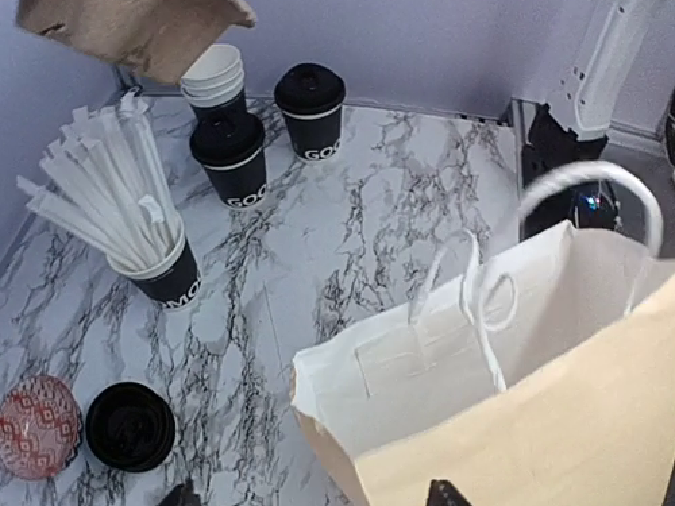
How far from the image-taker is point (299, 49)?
0.705m

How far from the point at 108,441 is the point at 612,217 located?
674 millimetres

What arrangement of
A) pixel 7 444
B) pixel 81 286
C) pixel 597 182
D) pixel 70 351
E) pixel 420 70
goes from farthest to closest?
pixel 420 70 > pixel 597 182 > pixel 81 286 > pixel 70 351 > pixel 7 444

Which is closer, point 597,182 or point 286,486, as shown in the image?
point 286,486

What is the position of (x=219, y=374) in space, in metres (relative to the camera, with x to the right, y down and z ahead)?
(-0.126, 0.130, 0.464)

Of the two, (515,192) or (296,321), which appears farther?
(515,192)

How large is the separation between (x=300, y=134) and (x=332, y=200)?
0.312ft

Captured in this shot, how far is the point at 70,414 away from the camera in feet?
1.391

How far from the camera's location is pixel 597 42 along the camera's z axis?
353 millimetres

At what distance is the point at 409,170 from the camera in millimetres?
609

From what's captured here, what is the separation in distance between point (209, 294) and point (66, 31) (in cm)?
40.9

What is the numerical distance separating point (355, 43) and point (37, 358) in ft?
2.141

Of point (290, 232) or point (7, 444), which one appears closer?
point (7, 444)

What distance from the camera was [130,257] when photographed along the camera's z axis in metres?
0.436

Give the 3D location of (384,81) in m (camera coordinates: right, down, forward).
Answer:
(0.080, -0.287, 0.729)

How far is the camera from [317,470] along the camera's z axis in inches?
15.94

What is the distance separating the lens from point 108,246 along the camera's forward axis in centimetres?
41.7

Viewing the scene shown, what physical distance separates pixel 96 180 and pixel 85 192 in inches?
0.63

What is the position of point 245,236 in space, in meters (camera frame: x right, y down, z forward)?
(-0.116, -0.021, 0.563)

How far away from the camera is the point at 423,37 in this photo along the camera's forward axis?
25.36 inches

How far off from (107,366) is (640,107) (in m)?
0.867

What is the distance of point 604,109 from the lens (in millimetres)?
405

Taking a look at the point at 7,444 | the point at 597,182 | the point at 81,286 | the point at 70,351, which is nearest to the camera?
the point at 7,444
